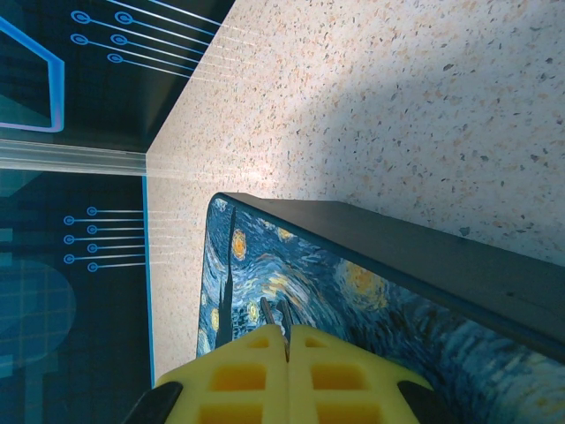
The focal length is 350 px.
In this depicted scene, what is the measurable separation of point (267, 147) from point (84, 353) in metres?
0.58

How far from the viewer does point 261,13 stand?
285 millimetres

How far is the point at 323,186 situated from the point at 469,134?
9.4cm

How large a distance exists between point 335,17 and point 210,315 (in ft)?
0.61

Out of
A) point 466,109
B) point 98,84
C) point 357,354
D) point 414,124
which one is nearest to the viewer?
point 357,354

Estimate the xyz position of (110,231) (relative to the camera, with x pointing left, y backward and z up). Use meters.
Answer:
(0.347, -0.690, -0.033)

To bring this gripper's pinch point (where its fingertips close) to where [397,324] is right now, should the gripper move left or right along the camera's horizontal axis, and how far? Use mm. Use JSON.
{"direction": "right", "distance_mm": 24}

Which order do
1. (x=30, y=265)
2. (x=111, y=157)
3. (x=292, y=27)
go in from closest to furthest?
1. (x=292, y=27)
2. (x=30, y=265)
3. (x=111, y=157)

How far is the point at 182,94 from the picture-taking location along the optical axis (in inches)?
18.63

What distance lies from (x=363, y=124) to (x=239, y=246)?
99 mm

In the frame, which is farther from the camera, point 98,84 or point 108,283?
point 108,283

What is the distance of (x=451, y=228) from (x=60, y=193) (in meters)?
0.71

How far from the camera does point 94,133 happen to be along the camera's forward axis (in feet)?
2.02

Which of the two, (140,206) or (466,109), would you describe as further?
(140,206)

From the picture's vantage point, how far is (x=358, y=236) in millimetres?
112

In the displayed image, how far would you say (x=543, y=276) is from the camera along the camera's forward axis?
0.10 m

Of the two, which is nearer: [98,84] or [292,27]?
[292,27]

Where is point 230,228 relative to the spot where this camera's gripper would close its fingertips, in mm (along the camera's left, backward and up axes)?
(24, -53, 29)

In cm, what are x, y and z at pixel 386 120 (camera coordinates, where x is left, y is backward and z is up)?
(-5.2, -17.4, 4.8)

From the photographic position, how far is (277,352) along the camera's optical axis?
74 millimetres

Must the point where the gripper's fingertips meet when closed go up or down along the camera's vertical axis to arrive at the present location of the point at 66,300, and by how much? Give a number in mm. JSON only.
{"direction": "down", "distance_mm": 122}

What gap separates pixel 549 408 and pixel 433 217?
4.09 inches

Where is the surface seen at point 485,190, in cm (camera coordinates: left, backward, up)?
(-7.8, -13.3, 1.0)

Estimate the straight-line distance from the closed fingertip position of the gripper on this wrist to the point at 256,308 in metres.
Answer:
0.04

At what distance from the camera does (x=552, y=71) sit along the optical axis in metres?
0.12

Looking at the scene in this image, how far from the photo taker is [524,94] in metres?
0.12

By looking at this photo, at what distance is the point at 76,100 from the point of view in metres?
0.51
